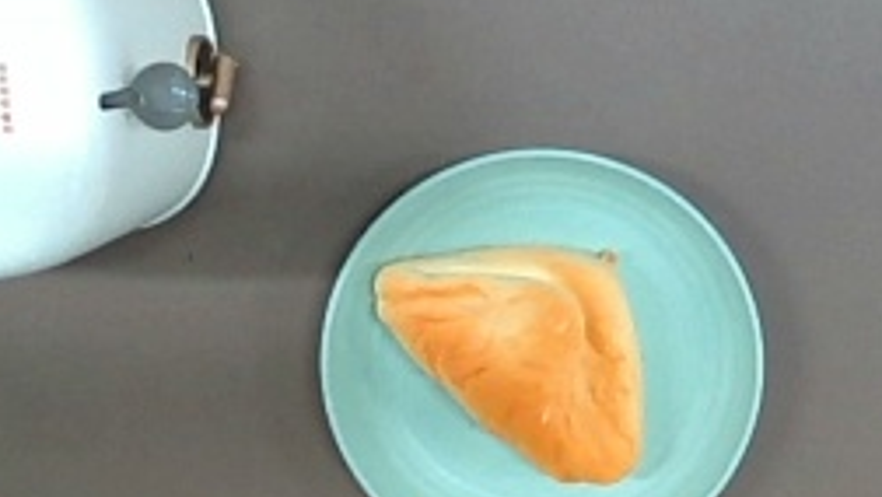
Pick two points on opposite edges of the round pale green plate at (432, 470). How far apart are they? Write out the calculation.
Actual size ~ 19.8 cm
Edge pixels: (323, 364), (761, 364)
Size in pixels = 761 - 323 = 438 px
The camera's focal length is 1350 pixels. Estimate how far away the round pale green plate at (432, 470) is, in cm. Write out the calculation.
Distance from the camera = focal length * actual size / size in pixels = 1350 * 19.8 / 438 = 61.0 cm
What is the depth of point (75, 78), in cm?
45.4
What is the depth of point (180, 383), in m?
0.63
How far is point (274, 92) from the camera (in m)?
0.61
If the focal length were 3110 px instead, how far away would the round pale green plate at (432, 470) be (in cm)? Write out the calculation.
Distance from the camera = focal length * actual size / size in pixels = 3110 * 19.8 / 438 = 140.6 cm
